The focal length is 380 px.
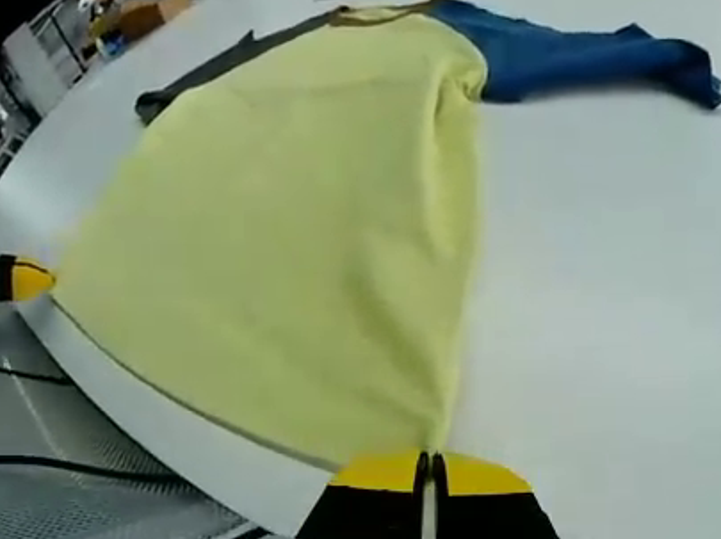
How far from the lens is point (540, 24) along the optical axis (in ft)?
0.889

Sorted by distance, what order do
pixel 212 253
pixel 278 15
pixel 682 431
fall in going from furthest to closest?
pixel 278 15, pixel 212 253, pixel 682 431

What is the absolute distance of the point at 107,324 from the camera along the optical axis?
217 millimetres

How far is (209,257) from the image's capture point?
0.695 feet

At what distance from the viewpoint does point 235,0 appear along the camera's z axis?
711 mm

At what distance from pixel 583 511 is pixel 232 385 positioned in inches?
6.09

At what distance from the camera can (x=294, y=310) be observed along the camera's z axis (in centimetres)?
17.3

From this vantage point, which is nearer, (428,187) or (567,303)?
(567,303)

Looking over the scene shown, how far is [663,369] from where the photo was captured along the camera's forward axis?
0.108 meters

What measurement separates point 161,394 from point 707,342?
0.263 metres

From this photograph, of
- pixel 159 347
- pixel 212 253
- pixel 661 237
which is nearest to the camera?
pixel 661 237

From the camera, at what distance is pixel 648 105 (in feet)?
0.596

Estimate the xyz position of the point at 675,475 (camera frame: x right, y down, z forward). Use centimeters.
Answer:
(11.0, 7.7, 8.5)

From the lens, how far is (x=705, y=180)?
0.141m

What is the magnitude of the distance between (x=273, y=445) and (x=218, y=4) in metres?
1.067

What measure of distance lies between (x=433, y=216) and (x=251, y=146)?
157mm

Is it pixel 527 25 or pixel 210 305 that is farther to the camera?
pixel 527 25

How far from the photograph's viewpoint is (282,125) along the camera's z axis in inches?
10.28

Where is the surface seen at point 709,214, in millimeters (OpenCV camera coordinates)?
(177, -31, 131)

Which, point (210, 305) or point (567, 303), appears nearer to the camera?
point (567, 303)

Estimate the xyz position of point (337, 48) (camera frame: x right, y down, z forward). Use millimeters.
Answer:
(-30, -210, 317)

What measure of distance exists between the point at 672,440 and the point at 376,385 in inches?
4.66

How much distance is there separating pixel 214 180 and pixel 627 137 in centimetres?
27.3
